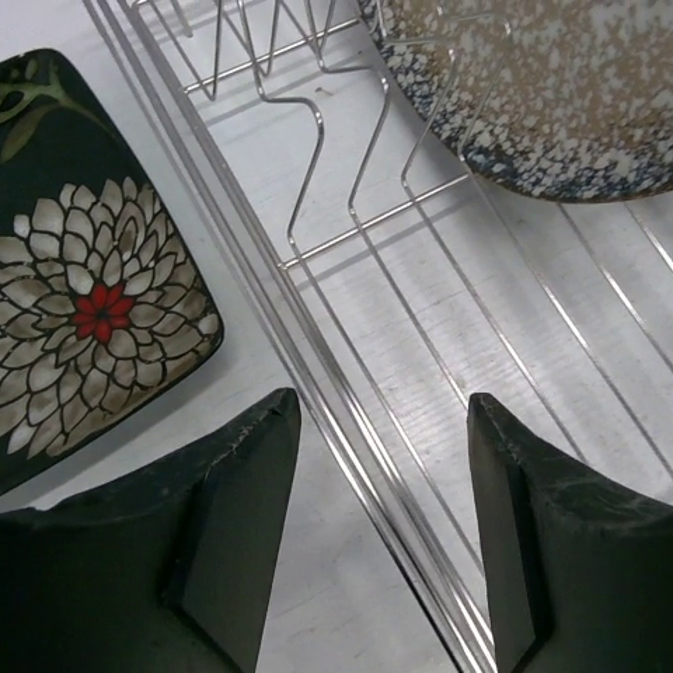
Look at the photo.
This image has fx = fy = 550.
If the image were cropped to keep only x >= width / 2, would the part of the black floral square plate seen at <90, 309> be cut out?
yes
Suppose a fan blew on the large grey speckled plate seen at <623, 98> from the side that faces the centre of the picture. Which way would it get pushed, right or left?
right
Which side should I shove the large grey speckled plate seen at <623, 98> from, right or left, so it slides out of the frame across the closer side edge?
left
